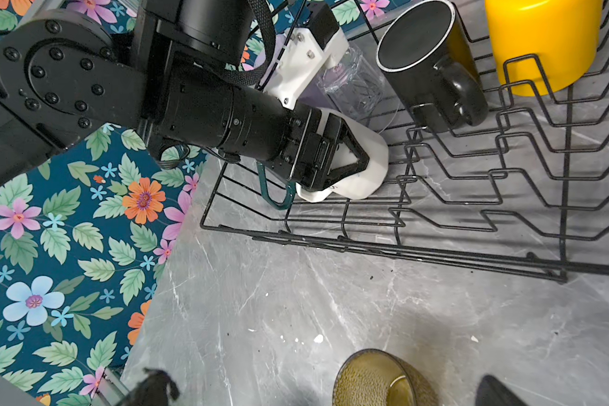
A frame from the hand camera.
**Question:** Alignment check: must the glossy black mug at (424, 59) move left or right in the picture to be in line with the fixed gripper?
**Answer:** Left.

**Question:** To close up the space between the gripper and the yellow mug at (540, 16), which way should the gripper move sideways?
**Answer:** Right.

